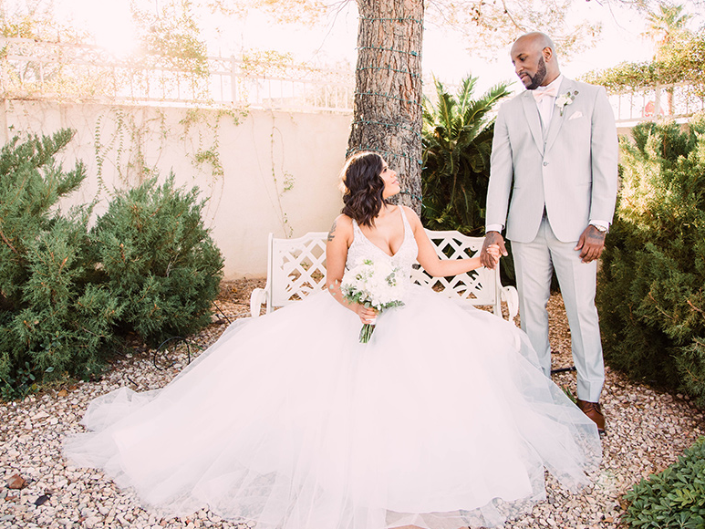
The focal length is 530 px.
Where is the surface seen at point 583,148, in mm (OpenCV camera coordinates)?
(1306, -658, 2955)

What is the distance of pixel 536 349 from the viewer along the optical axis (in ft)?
11.1

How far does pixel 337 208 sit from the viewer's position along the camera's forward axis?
23.2 ft

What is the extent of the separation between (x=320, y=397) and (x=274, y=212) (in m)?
4.50

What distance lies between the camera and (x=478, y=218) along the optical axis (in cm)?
584

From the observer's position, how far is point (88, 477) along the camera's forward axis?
103 inches

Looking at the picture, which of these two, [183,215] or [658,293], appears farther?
[183,215]

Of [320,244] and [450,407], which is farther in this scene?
[320,244]

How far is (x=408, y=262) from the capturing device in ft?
10.00

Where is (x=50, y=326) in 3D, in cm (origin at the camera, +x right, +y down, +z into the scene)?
(-196, 40, 345)

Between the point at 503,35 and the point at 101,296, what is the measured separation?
222 inches

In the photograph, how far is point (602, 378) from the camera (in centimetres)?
315

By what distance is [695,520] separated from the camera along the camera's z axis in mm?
1978

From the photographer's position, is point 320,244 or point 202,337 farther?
point 202,337

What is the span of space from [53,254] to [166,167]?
3072 millimetres

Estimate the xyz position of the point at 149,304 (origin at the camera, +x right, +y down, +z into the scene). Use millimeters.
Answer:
(-1471, 286, 3838)

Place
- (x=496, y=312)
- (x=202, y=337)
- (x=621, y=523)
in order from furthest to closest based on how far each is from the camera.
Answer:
(x=202, y=337)
(x=496, y=312)
(x=621, y=523)

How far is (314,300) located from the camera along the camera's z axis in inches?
124

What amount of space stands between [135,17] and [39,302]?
4003 mm

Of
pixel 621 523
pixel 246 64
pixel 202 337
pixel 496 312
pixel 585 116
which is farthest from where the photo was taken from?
pixel 246 64

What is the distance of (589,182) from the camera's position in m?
2.99

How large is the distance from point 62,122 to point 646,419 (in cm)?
614

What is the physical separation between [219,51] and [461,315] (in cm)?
508
